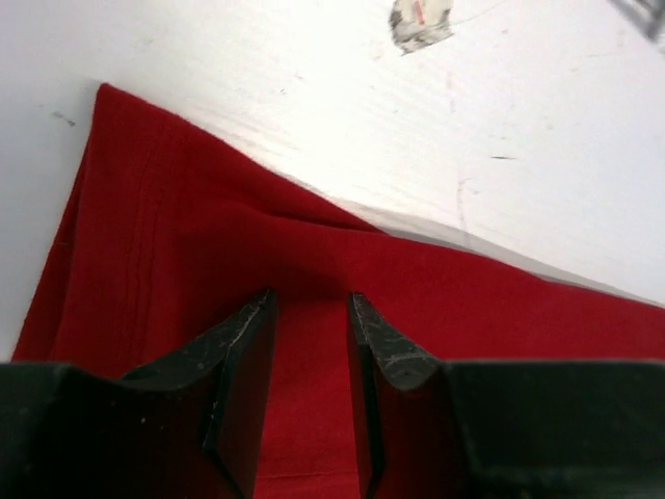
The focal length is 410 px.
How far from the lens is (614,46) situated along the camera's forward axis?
0.621 ft

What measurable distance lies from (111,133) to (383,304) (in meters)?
0.117

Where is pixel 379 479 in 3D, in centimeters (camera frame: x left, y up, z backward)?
(-1.0, -4.3, -7.7)

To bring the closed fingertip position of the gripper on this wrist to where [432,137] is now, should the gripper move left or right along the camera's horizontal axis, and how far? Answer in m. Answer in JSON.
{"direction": "right", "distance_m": 0.049}

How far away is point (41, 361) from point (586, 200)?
25.1 cm

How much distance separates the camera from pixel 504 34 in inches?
6.45

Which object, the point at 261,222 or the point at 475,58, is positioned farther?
the point at 475,58

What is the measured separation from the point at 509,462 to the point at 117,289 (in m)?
0.128

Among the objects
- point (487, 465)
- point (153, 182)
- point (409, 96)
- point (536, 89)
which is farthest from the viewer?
point (536, 89)

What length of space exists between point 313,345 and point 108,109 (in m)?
0.108

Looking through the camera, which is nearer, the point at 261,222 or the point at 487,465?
the point at 487,465

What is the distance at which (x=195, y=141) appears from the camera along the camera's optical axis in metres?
0.125

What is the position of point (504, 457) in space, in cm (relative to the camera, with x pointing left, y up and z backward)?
(-1.3, -1.5, -3.0)

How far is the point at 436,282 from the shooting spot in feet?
0.580

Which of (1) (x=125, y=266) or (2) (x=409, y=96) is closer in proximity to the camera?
(1) (x=125, y=266)

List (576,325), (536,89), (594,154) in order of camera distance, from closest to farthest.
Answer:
(536,89), (594,154), (576,325)

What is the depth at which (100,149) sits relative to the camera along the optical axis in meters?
0.117

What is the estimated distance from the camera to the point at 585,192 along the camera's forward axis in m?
0.210

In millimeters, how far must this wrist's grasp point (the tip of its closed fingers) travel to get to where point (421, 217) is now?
61

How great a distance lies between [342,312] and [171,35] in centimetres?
11.2

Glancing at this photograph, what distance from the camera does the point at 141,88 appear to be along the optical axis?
120 millimetres

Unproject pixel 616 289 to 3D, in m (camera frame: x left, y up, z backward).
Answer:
(-0.177, -0.022, -0.245)

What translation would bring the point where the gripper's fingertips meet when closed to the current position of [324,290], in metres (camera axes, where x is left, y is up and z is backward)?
(-0.005, 0.002, -0.009)

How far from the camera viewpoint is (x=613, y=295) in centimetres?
23.0

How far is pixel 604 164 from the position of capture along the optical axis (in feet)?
0.688

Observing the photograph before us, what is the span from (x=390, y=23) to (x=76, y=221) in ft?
0.406

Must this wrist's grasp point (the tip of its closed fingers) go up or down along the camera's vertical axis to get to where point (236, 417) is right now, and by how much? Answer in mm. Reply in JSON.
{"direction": "down", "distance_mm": 20}
